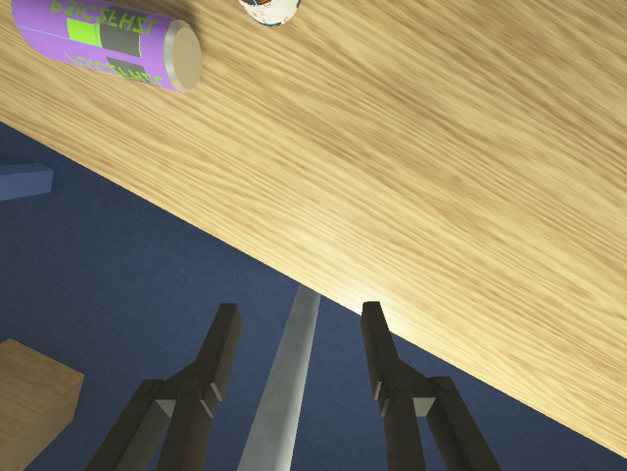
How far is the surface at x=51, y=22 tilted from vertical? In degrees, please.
88
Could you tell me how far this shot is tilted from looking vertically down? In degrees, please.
21
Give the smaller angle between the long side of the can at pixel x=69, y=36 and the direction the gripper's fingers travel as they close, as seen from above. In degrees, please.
15
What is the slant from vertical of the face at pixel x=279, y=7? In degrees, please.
0
